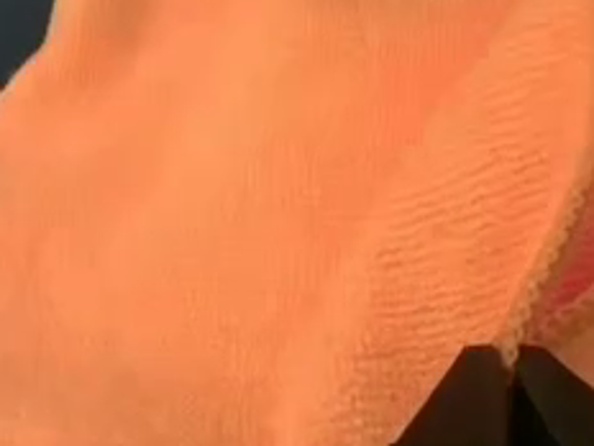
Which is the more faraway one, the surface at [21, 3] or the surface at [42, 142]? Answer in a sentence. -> The surface at [21, 3] is the more distant one.
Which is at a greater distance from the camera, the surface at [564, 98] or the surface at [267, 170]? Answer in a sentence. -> The more distant is the surface at [267, 170].
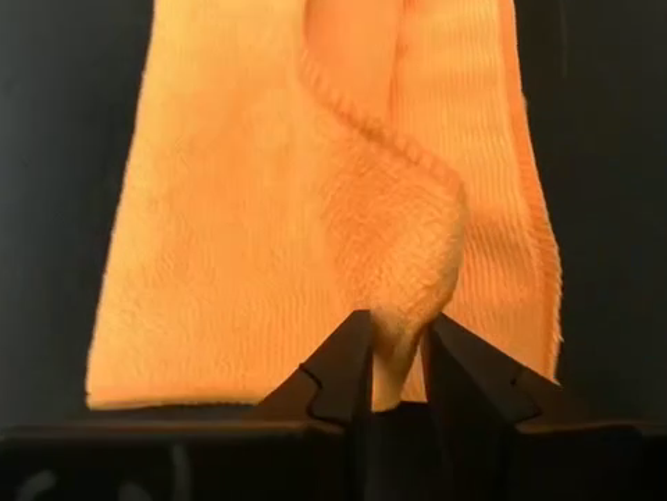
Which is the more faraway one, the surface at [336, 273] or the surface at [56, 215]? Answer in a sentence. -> The surface at [56, 215] is the more distant one.
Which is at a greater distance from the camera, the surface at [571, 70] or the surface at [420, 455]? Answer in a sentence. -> The more distant is the surface at [571, 70].
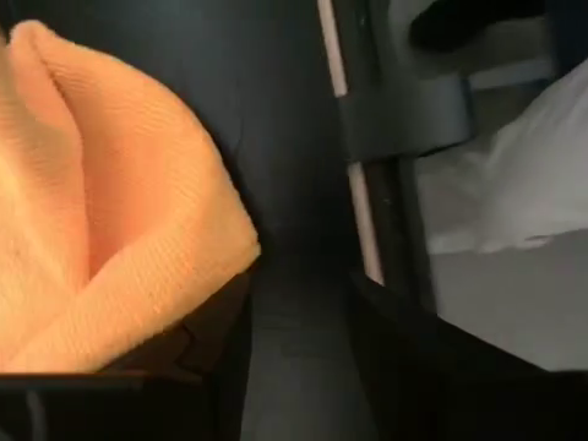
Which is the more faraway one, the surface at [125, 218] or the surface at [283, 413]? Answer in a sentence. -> The surface at [283, 413] is the more distant one.
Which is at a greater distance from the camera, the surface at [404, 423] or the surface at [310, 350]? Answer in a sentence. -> The more distant is the surface at [310, 350].
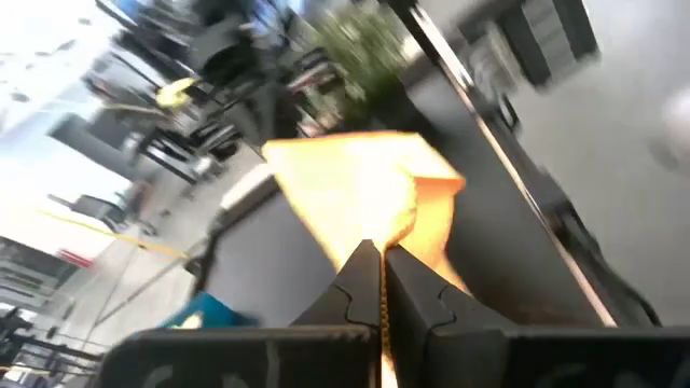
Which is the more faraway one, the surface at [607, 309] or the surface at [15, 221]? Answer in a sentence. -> The surface at [15, 221] is the more distant one.
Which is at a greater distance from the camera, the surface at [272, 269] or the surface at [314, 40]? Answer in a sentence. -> The more distant is the surface at [272, 269].
